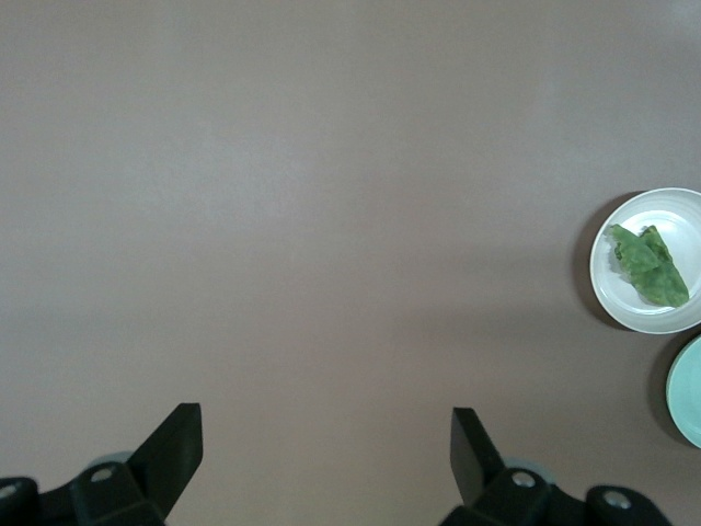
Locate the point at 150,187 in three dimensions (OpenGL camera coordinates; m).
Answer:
(-0.289, 0.113, -0.600)

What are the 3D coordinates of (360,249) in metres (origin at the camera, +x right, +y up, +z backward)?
(0.010, 0.026, -0.602)

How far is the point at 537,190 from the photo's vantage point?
0.58m

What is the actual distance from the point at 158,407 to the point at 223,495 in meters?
0.17

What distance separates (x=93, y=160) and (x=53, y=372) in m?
0.33

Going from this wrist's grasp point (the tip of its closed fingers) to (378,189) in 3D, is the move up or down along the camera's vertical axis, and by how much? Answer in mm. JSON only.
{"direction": "up", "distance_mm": 172}

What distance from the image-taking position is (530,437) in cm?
62.8

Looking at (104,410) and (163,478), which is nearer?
(163,478)

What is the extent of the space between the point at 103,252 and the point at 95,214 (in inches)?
2.20

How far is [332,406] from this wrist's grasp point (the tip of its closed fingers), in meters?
0.49

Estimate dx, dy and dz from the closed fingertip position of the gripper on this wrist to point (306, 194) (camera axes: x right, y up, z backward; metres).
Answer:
(-0.057, 0.165, -0.431)

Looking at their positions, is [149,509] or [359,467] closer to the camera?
[149,509]

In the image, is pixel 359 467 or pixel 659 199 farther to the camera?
pixel 359 467

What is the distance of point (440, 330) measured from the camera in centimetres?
61.3

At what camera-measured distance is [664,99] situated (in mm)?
566

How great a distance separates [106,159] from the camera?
597 mm

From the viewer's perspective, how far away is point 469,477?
125mm

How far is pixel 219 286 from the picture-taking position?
615 millimetres

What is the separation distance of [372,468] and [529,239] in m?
0.41

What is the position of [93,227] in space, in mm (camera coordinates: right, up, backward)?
(-377, 58, -610)

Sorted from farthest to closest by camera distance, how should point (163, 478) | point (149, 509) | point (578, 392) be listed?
point (578, 392), point (163, 478), point (149, 509)

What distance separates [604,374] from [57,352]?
813 mm

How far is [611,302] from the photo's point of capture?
58.4 cm

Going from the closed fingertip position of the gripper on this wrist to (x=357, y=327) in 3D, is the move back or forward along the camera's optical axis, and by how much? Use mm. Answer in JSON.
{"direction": "forward", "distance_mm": 452}

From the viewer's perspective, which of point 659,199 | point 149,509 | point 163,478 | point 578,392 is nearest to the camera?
point 149,509

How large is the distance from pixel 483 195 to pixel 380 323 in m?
0.23

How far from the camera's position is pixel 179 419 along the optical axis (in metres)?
0.14
